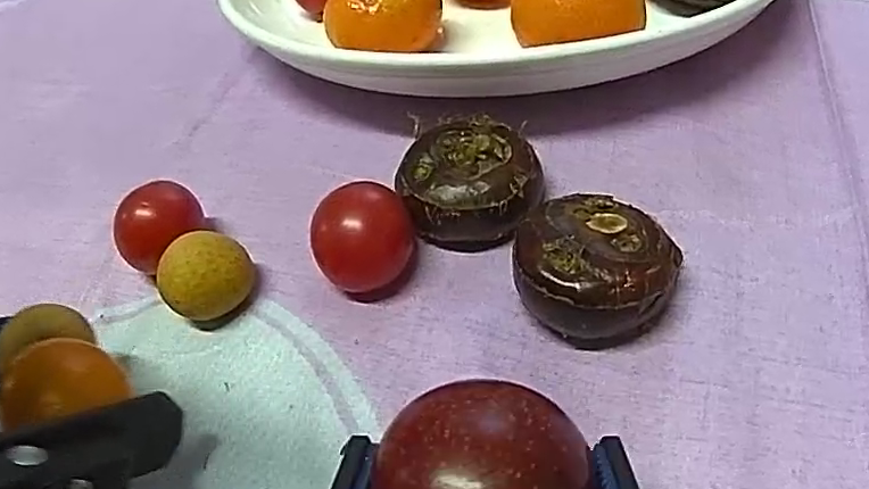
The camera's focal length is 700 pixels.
1. Which side of the cherry tomato @ <359, 230>, left or right as the camera sees it, would you poke so that it slides farther from the red tomato @ <157, 209>?
left
2. Were this image turned on its side counterclockwise, would the red tomato @ <157, 209> be shown above or below the cherry tomato @ <359, 230>?
below
